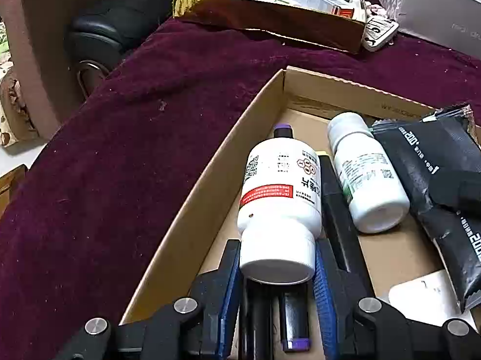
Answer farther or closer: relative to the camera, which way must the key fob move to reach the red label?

closer

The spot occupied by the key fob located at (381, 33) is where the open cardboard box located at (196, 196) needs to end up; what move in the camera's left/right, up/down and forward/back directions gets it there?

right: 0.175 meters, up: 0.194 meters, forward: 0.201 meters

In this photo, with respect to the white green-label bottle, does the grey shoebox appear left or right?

right

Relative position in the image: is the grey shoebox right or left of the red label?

right

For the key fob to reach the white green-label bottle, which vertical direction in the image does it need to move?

down

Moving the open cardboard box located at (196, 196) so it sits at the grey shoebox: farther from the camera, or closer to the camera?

farther

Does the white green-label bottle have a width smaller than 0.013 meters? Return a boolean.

false

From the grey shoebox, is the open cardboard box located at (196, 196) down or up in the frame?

down

